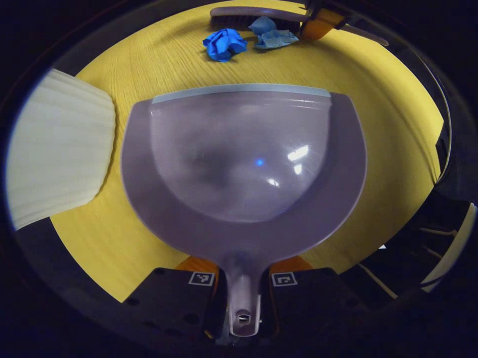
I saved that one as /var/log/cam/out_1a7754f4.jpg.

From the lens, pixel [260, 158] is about 5.3 inches away.
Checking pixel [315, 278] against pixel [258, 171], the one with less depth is pixel [315, 278].
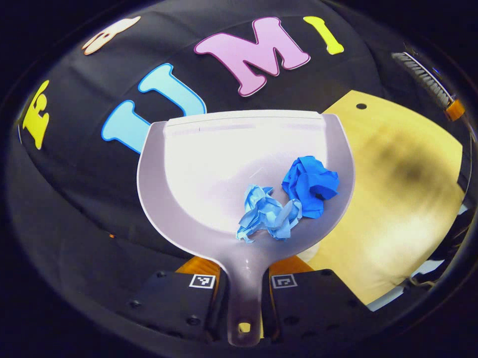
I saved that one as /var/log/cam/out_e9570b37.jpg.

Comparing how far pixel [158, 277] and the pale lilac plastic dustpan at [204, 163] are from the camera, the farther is the pale lilac plastic dustpan at [204, 163].
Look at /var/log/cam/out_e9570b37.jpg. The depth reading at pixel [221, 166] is 5.2 inches.
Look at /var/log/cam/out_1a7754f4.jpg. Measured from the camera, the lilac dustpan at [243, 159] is 5.3 inches away.
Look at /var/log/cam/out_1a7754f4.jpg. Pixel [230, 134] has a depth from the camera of 5.2 inches.
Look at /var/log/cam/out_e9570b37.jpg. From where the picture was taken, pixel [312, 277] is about 2.5 inches away.
